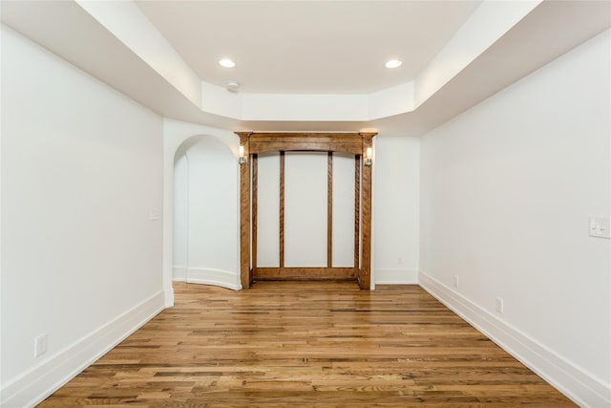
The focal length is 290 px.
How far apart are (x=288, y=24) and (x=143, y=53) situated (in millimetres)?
1063

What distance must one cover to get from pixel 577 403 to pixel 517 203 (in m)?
1.37

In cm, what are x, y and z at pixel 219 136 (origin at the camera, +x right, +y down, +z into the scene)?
(-117, -92, 387)

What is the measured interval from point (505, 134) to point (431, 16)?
120 centimetres

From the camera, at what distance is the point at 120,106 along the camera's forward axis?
2.58 metres

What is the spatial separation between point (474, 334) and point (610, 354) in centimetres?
113

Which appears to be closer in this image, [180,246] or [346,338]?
[346,338]

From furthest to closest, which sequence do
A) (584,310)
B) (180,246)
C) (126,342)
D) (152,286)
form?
(180,246), (152,286), (126,342), (584,310)

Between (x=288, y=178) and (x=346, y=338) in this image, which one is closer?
(x=346, y=338)

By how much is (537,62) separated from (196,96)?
2951mm

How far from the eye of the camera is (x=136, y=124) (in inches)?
111

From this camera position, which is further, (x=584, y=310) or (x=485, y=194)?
(x=485, y=194)

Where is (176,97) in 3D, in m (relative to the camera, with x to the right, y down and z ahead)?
(-1.24, -1.02, 2.74)

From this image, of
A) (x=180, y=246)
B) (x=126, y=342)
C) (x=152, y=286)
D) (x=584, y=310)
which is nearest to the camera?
(x=584, y=310)

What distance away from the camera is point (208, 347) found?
247 cm

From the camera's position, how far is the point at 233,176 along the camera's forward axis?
13.5 ft

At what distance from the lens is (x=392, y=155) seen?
442 centimetres

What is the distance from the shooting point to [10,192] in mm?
1654

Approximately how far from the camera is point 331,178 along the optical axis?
4508 millimetres

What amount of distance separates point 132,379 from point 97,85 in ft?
7.41

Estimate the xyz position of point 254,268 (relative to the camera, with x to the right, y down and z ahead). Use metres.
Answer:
(-0.79, 1.01, 4.45)

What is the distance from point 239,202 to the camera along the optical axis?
4.07 m

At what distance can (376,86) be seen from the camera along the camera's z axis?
3.29m
